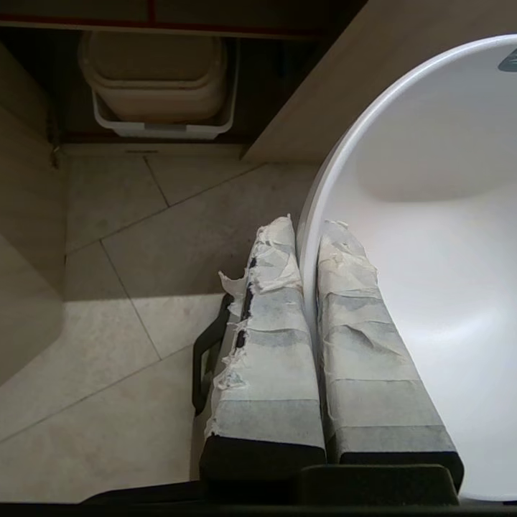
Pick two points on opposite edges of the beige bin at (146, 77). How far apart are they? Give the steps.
Real size: about 22.8 cm
Endpoints: (83, 75), (225, 81)
Size in the image = sqrt((225 - 83)^2 + (81 - 75)^2) = 142 px
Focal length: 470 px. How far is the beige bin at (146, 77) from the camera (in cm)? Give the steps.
Depth = focal length * real size / size in the image = 470 * 22.8 / 142 = 75.5 cm
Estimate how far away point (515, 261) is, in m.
0.18
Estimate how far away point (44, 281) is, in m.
0.91
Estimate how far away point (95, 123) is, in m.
0.98
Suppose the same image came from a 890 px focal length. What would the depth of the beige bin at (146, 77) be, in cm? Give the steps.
Depth = focal length * real size / size in the image = 890 * 22.8 / 142 = 142.9 cm
